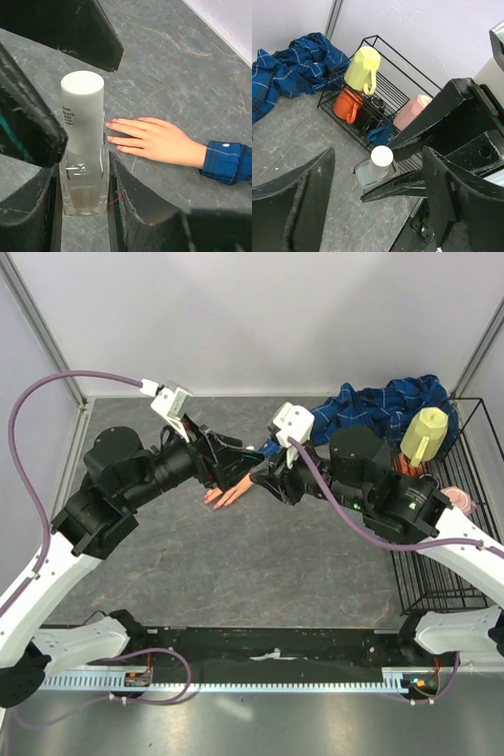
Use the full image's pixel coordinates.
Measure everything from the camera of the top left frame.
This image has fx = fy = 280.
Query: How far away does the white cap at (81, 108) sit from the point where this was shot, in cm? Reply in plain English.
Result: Seen from the camera, the white cap at (81, 108) lies at a depth of 10 centimeters.
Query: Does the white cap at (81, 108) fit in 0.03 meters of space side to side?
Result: yep
